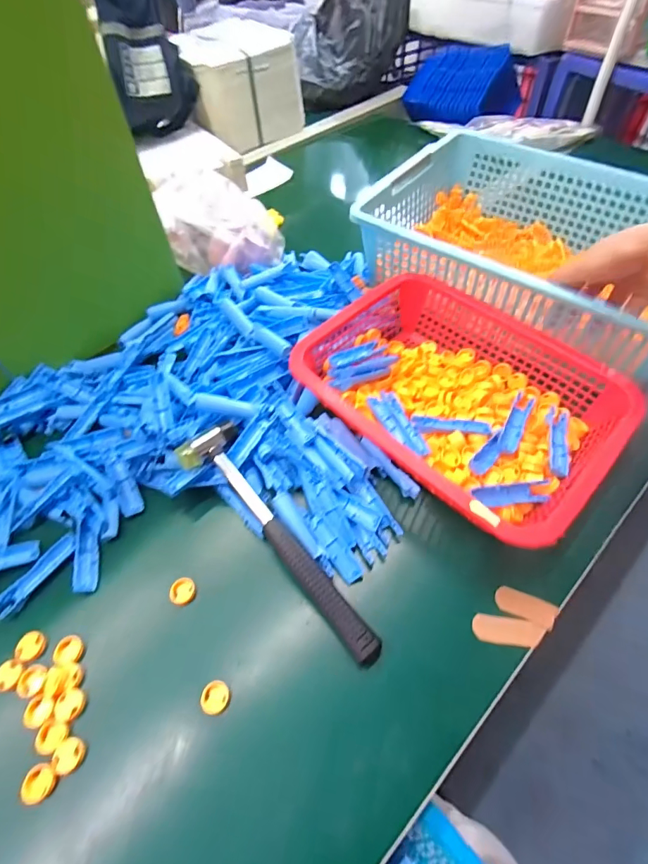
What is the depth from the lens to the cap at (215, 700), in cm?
32.1
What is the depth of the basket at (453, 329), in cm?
42.3
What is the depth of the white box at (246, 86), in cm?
90.7
